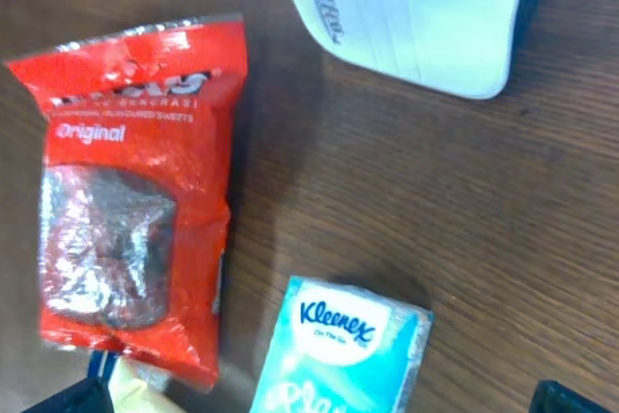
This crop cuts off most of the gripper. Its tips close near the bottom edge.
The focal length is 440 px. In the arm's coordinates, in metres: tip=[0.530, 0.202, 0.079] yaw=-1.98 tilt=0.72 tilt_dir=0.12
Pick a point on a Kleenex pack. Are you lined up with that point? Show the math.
Kleenex pack: pixel (336, 385)
Spot straight below the gripper: (387, 374)
Offset right in the picture ~ -0.019 m
Offset up in the picture ~ -0.005 m
Picture right, in the arm's axes = (cos(yaw), sin(yaw)) = (cos(-1.98), sin(-1.98)) = (-0.398, -0.917)
Picture up, in the arm's axes = (-sin(yaw), cos(yaw)) = (0.917, -0.398)
Move = offset right * picture right + offset up * picture up = -0.019 * (-0.398, -0.917) + (-0.005) * (0.917, -0.398) = (0.003, 0.019) m
Goal = tip + move = (0.530, 0.202) + (0.003, 0.019) = (0.533, 0.221) m
Length of the move = sqrt(0.003**2 + 0.019**2) = 0.019 m
Lined up (within 0.02 m)? 0.019 < 0.02, so yes
